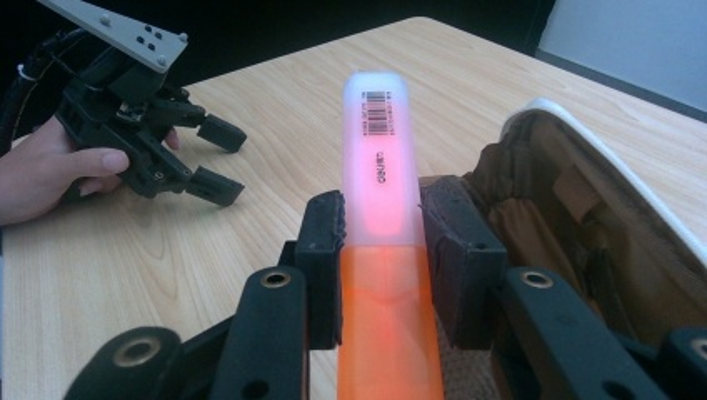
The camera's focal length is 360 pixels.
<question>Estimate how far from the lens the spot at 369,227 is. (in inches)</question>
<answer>Close to 4 in.</answer>
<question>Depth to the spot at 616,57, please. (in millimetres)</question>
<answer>1499 mm, roughly.</answer>
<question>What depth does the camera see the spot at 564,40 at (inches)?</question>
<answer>About 64 in.</answer>
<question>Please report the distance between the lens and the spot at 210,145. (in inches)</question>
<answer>About 15 in from the camera.</answer>
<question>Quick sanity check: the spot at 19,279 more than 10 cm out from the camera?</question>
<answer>Yes</answer>
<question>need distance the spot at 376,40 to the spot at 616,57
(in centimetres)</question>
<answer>~147 cm</answer>
